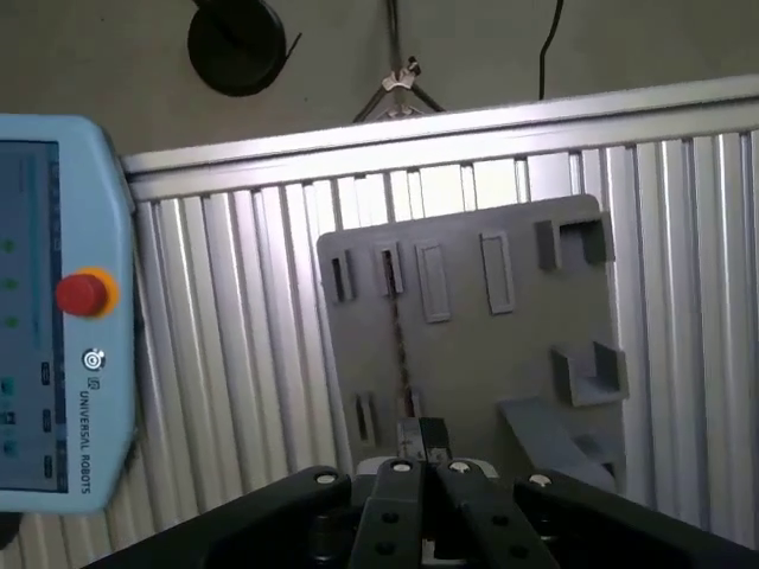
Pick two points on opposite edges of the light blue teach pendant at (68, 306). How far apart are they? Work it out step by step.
Actual span ≈ 29.0 cm
Opposite edges: (68, 116), (68, 512)
Span in the image = 512 − 116 = 396 px
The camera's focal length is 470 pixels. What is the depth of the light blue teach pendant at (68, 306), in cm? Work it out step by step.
Distance from the camera = focal length × actual span ÷ span in the image = 470 × 29.0 ÷ 396 = 34.4 cm
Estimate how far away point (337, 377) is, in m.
0.363
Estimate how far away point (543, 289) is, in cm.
34.1
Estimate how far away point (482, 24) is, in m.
1.081
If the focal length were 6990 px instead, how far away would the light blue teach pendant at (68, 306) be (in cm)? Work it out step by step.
Distance from the camera = focal length × actual span ÷ span in the image = 6990 × 29.0 ÷ 396 = 511.9 cm
